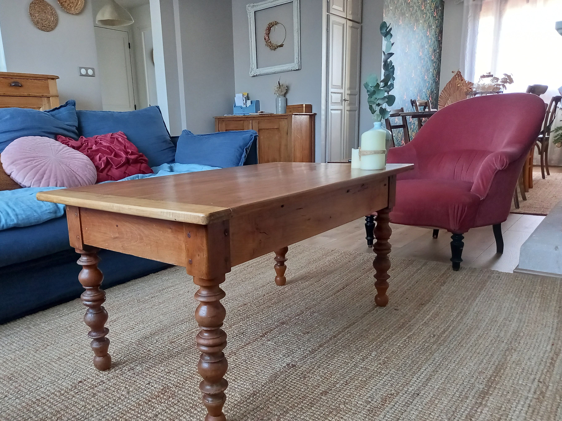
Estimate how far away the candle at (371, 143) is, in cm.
142.7
